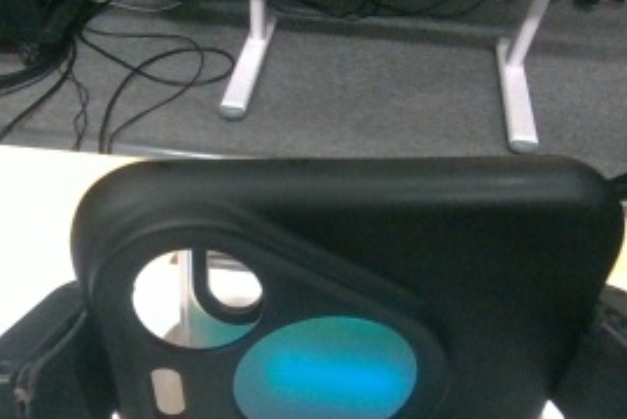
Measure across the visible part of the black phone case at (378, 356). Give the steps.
Real span ≈ 7.4 cm
Opposite edges: (107, 359), (570, 354)
Span in pixels = √((570 − 107)² + (359 − 354)²) = 463 px
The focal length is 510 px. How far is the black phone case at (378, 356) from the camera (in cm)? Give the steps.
Depth = focal length × real span / span in pixels = 510 × 7.4 / 463 = 8.2 cm
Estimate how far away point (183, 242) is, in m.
0.07
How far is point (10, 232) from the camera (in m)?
0.27
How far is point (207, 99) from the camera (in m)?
1.39
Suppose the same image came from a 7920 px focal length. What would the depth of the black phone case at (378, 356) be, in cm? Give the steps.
Depth = focal length × real span / span in pixels = 7920 × 7.4 / 463 = 126.6 cm
